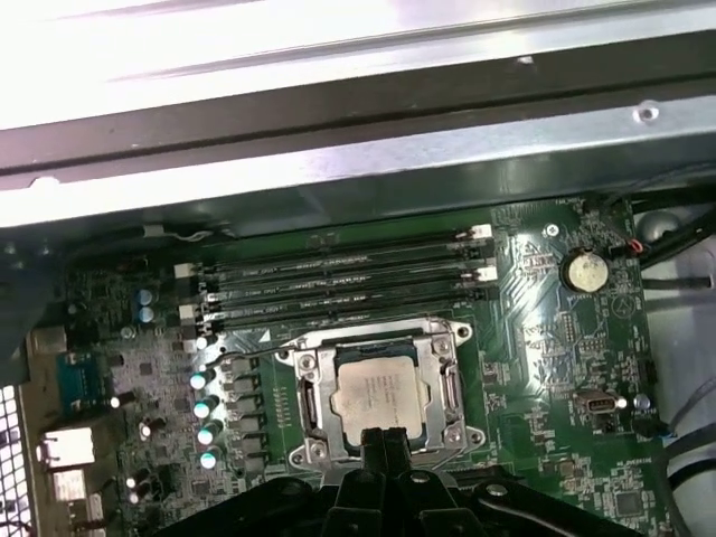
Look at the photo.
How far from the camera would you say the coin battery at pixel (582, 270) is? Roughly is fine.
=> Roughly 23 centimetres
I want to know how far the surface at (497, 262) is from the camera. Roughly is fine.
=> Roughly 23 centimetres
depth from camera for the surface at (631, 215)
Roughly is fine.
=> Roughly 23 centimetres
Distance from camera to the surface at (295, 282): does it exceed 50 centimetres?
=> No
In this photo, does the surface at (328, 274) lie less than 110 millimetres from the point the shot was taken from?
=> No
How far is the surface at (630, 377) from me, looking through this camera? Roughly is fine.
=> Roughly 23 centimetres
